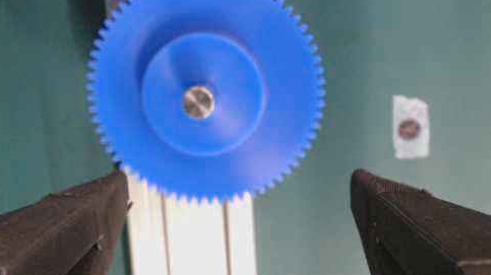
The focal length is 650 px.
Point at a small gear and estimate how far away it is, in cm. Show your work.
Location: (205, 87)
Endpoints: (88, 86), (323, 86)
Apparent span = 323 - 88 = 235 px
Physical span ≈ 9.8 cm
Distance from the camera = focal length * physical span / apparent span = 650 * 9.8 / 235 = 27.1 cm
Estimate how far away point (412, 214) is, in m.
0.122
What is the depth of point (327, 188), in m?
0.340
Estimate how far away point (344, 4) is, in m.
0.318
